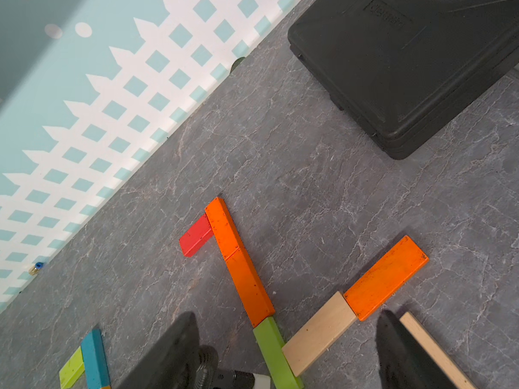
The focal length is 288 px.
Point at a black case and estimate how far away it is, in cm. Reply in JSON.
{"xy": [417, 41], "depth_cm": 30.4}
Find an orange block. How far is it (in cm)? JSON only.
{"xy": [386, 277], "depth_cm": 28.9}
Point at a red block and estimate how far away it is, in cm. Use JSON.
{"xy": [196, 236], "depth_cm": 43.7}
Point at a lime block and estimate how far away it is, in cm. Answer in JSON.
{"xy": [72, 367], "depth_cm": 47.4}
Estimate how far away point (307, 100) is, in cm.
43.4
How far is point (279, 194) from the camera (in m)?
0.404
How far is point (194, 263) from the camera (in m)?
0.439
